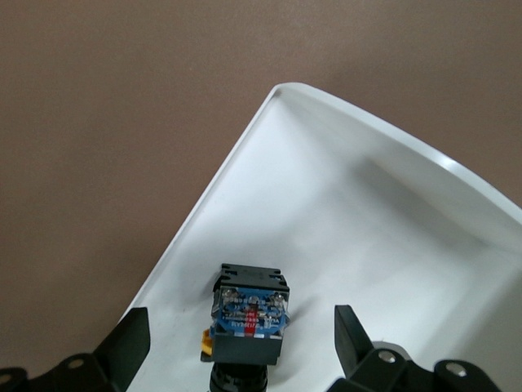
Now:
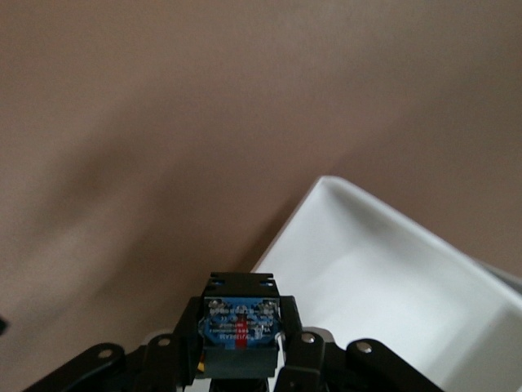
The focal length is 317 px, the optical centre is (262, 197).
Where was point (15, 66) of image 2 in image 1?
out of view
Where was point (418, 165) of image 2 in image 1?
[404, 111]
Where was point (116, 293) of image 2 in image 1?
[29, 270]
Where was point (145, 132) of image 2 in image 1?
[59, 61]
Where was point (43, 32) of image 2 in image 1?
out of view
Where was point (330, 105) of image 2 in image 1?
[297, 32]
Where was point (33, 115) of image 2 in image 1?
out of view
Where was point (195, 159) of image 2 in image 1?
[126, 98]
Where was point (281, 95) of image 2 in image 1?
[235, 18]
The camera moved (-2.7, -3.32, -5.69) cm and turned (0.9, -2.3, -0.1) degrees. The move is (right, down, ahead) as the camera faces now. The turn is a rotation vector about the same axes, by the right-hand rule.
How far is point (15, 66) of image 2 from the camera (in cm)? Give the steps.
Same point in image 1: out of view, so can't triangulate
Estimated depth: about 26.5 cm
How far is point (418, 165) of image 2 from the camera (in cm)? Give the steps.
Same point in image 1: (404, 111)
Lens distortion: small
With the camera's turn undone = (404, 111) rotated by (-0.9, 2.3, 0.1) degrees = (419, 115)
Disparity in y = 115 - 165 = -50 px
Pixels from centre = 115 - 197 = -82 px
Depth = (focal length * move down - pixels from centre * move ahead) / disparity = (317 * (-3.32) - (-82) * (-5.69)) / (-50) = (-1052.44 - 466.58) / (-50) = -1519.02 / (-50) = 30.4 cm
